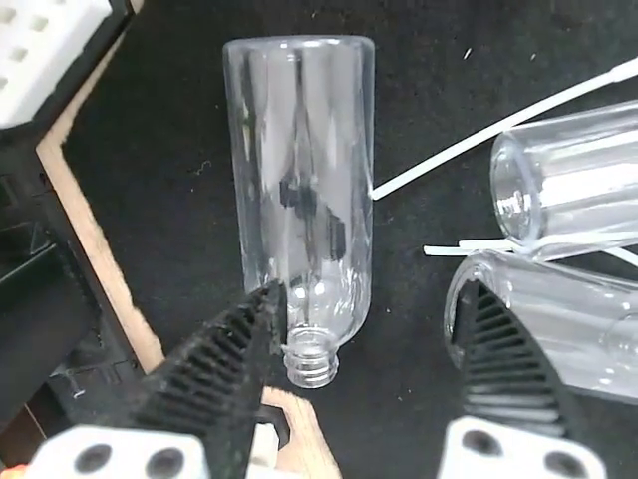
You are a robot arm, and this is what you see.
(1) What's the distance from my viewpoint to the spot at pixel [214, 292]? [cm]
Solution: It's roughly 18.9 cm from the lens.
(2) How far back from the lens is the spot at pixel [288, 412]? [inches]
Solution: About 8.0 in from the camera.
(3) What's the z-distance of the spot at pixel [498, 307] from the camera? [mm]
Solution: About 115 mm from the camera.
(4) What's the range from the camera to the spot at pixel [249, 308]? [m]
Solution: Looks like 0.119 m.
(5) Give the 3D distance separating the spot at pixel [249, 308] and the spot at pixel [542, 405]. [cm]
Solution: The distance is about 7.0 cm.
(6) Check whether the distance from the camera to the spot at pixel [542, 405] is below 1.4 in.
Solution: No
